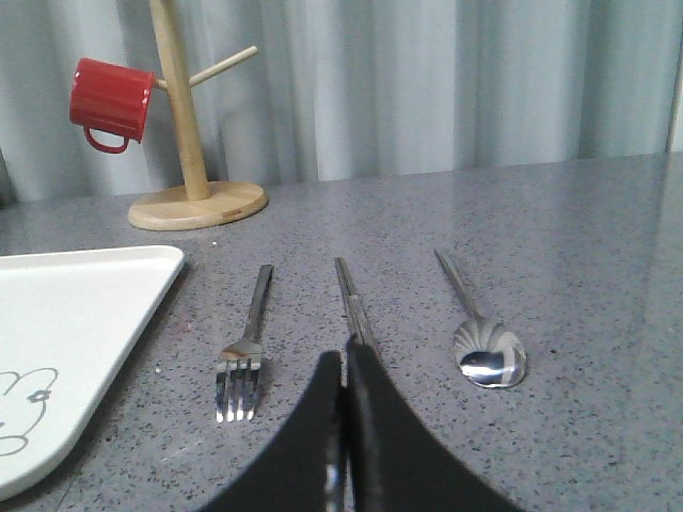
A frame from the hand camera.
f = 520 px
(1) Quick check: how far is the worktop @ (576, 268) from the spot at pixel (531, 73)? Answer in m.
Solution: About 0.341 metres apart.
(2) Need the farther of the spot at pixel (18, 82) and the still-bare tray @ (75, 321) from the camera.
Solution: The more distant is the spot at pixel (18, 82).
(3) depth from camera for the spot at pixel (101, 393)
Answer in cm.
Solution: Depth: 26.7 centimetres.
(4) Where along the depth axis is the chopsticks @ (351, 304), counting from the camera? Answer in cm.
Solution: Depth: 35.8 centimetres.
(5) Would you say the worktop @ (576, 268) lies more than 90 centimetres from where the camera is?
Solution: No
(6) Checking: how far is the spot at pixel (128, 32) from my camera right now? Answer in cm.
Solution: 60.4 centimetres or so.
